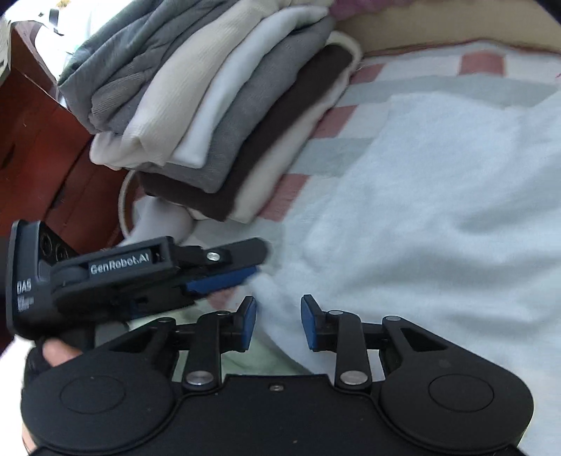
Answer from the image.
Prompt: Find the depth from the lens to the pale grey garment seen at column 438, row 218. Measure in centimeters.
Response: I'd estimate 15.4 cm.

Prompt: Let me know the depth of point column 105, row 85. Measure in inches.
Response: Depth: 6.8 in.

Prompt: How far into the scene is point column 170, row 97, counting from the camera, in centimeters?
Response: Roughly 18.8 cm from the viewpoint.

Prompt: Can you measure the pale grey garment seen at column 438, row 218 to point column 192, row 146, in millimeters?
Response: About 209 mm.

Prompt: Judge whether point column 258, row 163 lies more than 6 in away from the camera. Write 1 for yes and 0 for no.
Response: 1

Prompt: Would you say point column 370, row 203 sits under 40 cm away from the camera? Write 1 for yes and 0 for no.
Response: 1

